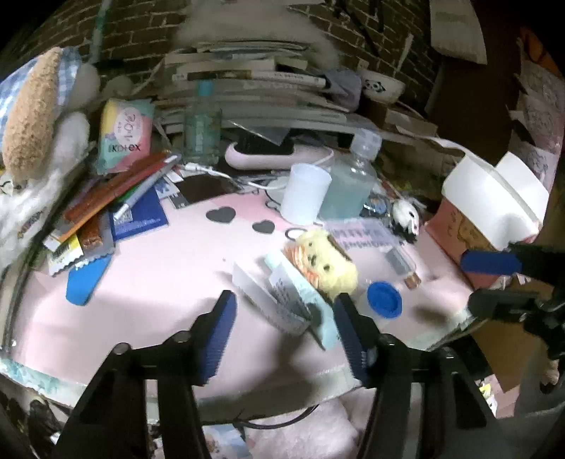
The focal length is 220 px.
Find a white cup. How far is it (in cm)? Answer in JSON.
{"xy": [306, 197], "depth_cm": 19.3}
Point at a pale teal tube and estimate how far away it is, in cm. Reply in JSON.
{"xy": [322, 317], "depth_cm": 13.5}
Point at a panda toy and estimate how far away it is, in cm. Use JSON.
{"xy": [405, 219], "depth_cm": 23.7}
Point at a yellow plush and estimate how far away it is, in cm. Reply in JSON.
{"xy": [326, 263], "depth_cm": 14.9}
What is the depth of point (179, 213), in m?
0.19
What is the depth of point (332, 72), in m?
0.31
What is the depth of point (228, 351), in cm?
11.4
